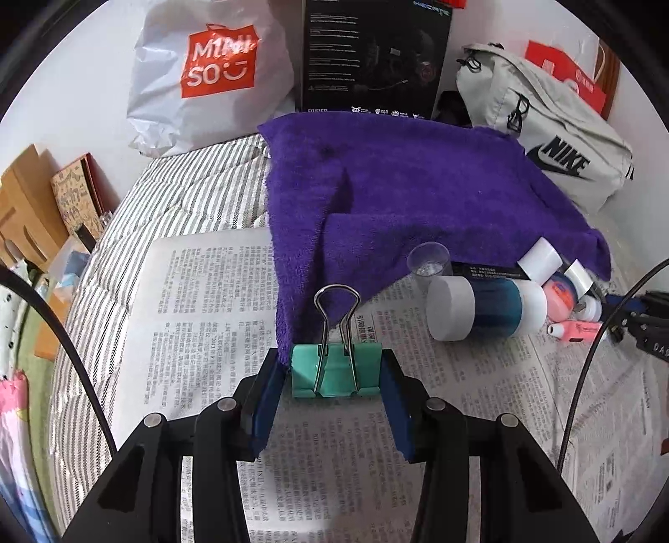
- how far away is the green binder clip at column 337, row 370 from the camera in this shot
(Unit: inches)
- The camera is 4.4 inches from the green binder clip at column 337, row 370.
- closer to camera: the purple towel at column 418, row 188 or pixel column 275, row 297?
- Pixel column 275, row 297 is closest.
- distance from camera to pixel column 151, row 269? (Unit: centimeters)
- Estimated at 15.3 centimeters.
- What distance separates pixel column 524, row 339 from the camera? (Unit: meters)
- I'd say 0.138 meters.
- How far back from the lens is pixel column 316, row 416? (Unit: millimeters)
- Roughly 113 millimeters.
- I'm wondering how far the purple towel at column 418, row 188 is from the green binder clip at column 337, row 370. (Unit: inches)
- Just about 7.3 inches.
